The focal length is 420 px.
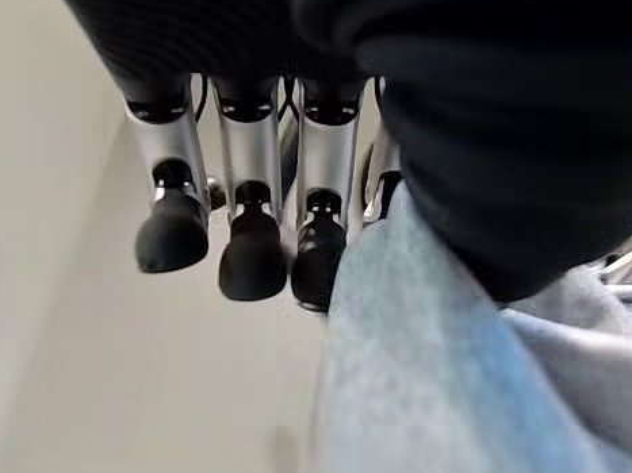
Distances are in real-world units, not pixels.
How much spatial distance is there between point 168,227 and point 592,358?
0.119 metres

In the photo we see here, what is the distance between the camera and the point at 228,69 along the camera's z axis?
0.083 m

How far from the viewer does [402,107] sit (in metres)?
0.069

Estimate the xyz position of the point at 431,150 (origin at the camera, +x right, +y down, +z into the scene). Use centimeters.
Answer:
(1.8, -1.4, 7.0)

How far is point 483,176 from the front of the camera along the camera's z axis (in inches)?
2.70

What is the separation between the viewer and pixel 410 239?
0.307 feet

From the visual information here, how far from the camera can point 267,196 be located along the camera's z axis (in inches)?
6.35

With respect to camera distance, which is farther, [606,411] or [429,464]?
[606,411]

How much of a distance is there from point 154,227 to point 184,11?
70 millimetres

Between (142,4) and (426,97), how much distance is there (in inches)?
1.96

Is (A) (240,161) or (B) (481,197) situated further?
(A) (240,161)

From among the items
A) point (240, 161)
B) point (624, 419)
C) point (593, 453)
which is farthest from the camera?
point (240, 161)

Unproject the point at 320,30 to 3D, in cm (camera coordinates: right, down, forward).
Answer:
(0.0, -2.9, 6.2)

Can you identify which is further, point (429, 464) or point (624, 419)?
point (624, 419)

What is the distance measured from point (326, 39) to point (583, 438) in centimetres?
7.5

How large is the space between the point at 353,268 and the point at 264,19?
0.055 meters

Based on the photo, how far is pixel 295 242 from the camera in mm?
158

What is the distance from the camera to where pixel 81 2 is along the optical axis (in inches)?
2.81

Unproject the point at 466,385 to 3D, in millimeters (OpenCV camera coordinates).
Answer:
(26, 26, 75)

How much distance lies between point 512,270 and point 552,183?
25 millimetres

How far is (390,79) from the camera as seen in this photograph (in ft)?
0.215

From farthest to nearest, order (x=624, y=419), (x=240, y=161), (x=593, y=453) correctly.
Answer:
(x=240, y=161), (x=624, y=419), (x=593, y=453)

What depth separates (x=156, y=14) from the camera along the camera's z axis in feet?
0.240
